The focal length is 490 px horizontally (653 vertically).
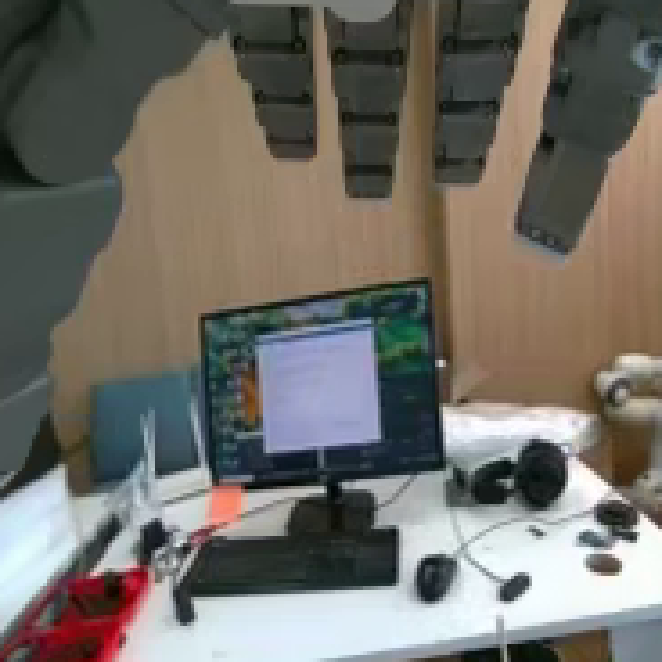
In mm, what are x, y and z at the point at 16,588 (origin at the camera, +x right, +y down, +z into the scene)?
(-713, 439, 1104)

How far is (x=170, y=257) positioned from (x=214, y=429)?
1.837 meters

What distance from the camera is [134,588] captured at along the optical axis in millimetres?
975

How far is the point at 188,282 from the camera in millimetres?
2831

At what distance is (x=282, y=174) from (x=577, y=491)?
6.914 feet

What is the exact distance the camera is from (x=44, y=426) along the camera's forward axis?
1273 millimetres

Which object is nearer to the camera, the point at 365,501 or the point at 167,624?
the point at 167,624

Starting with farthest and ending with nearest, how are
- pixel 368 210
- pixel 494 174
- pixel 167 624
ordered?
pixel 368 210, pixel 494 174, pixel 167 624

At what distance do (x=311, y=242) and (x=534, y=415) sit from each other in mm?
1806

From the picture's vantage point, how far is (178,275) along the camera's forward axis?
283.0 cm

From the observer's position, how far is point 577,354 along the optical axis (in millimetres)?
2628

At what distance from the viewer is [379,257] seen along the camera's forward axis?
2.825m

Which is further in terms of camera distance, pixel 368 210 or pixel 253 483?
pixel 368 210

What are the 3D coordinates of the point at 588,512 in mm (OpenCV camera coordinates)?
(538, 286, 1006)

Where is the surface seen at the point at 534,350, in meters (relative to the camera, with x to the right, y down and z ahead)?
(1.088, 0.080, 2.615)

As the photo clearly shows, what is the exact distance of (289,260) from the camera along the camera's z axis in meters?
2.822

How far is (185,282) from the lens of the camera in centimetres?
283.1

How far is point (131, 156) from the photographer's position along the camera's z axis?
2.790 metres

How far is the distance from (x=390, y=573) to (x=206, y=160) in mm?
2301

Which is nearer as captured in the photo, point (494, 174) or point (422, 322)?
point (422, 322)

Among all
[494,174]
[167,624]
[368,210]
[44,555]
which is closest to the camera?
[167,624]

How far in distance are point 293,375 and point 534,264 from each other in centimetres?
188.5

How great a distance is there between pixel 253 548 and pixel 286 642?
0.274 m
